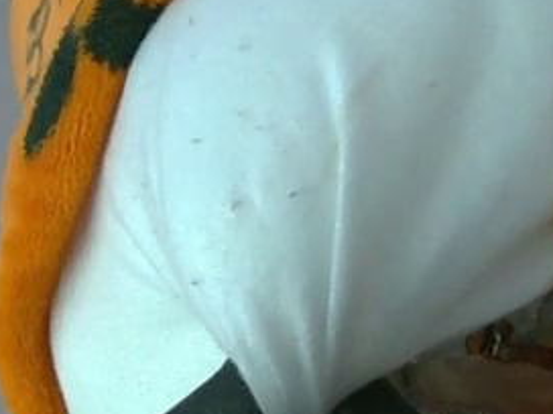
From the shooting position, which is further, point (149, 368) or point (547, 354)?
point (149, 368)

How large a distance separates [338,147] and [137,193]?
0.124ft

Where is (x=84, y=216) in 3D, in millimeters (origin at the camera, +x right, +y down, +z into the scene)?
(-34, 2, 144)

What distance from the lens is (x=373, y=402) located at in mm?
97

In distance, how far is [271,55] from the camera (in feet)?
0.378

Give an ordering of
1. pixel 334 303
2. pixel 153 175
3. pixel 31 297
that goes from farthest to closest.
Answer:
pixel 31 297, pixel 153 175, pixel 334 303

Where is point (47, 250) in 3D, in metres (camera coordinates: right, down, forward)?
(-0.041, 0.008, 0.147)

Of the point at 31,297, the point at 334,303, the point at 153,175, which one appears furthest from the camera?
the point at 31,297

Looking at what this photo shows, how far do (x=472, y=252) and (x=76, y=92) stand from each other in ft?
0.245

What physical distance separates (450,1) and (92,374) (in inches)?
3.44

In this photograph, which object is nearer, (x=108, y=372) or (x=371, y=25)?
(x=371, y=25)

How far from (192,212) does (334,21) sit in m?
0.033

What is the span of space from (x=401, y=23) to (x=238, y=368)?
52 mm

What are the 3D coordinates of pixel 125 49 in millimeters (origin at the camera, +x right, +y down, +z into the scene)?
(-25, -27, 137)

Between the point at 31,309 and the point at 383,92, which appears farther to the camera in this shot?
the point at 31,309

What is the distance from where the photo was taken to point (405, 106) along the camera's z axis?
0.342 feet

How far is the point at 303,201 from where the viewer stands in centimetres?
10.3

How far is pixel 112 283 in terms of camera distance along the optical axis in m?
0.136

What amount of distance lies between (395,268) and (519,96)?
0.028 m

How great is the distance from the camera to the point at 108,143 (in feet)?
0.459

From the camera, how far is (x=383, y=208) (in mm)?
102

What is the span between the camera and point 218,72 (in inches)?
4.72

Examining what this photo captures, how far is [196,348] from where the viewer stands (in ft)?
0.393
